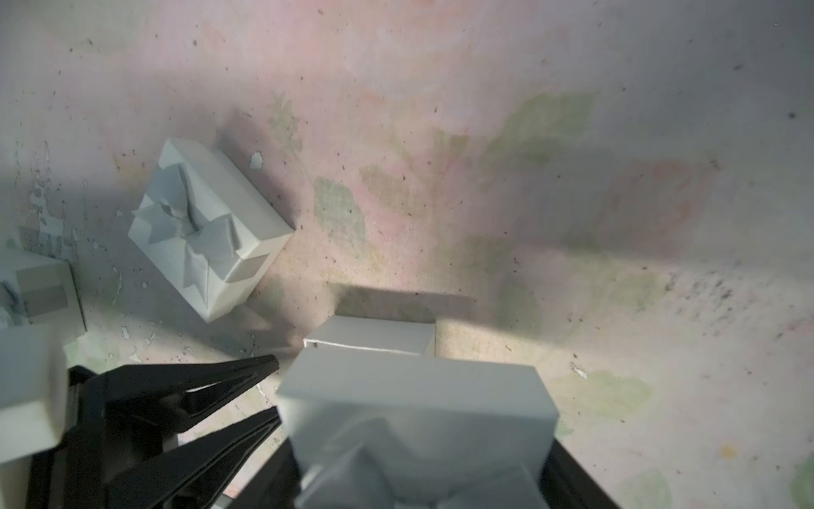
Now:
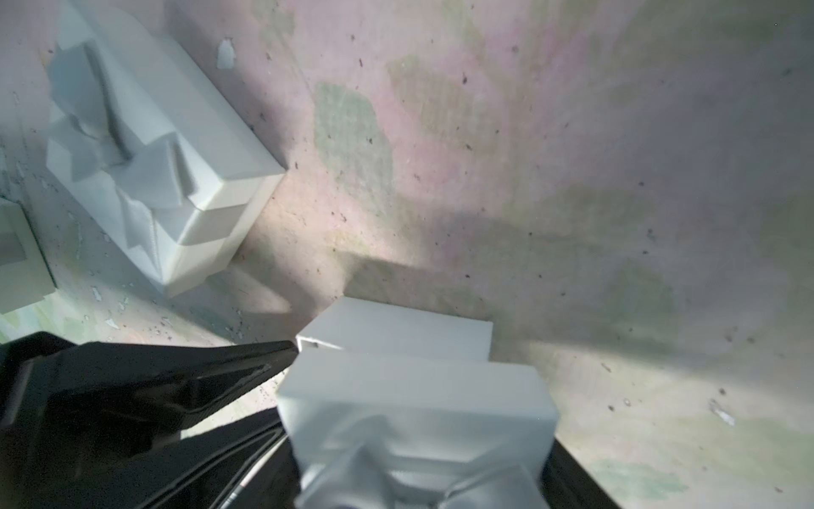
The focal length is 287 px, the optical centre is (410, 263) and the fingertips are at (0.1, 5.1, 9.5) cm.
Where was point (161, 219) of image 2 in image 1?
[213, 266]
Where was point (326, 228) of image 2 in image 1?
[321, 267]
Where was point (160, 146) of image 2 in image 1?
[222, 222]
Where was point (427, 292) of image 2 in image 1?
[391, 307]
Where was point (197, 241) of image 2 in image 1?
[236, 280]
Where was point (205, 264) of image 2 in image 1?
[236, 296]
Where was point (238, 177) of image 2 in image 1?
[268, 238]
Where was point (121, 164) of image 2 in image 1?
[193, 233]
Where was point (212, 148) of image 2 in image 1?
[252, 221]
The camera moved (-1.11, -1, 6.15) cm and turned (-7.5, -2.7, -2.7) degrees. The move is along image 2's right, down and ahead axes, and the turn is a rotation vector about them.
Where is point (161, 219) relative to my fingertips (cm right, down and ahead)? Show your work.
Same point in image 1: (213, 266)
Lens distortion: small
Corrected for the turn = (213, 266) rotated by (7.5, 2.7, 2.7) degrees = (232, 220)
Shift in x = 232 − 161 = 71 px
Pixels from centre = 232 − 410 = -178 px
Depth = (focal length × move right − pixels from centre × move ahead) / shift = (287 × (-1.11) − (-178) × 6.15) / 71 = (-318.57 − (-1094.7)) / 71 = 776.13 / 71 = 10.9 cm
Right of the camera = (x − centre x) × depth / focal length = (161 − 410) × 10.9 / 287 = -9.5 cm
Down from the camera = (y − centre y) × depth / focal length = (219 − 263) × 10.9 / 287 = -1.7 cm
Offset = (right, down, depth) − fingertips = (-9.5, -1.7, 10.9) − (0.1, 5.1, 9.5) = (-9.6, -6.8, 1.4) cm
If I closed now, would that point be between the fingertips? no
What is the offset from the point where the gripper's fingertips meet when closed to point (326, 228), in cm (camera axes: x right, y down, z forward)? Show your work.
Same point in image 1: (321, 267)
Lens distortion: small
Corrected for the turn = (321, 267) rotated by (7.5, 2.7, 2.7) degrees = (336, 226)
Shift in x = 336 − 326 = 10 px
Pixels from centre = 336 − 410 = -74 px
Depth = (focal length × move right − pixels from centre × move ahead) / shift = (287 × (-1.11) − (-74) × 6.15) / 10 = (-318.57 − (-455.1)) / 10 = 136.53 / 10 = 13.7 cm
Right of the camera ≈ -4.0 cm
Down from the camera ≈ -1.5 cm
Offset = (right, down, depth) − fingertips = (-4.0, -1.5, 13.7) − (0.1, 5.1, 9.5) = (-4.1, -6.6, 4.2) cm
If I closed now, would that point be between the fingertips? no
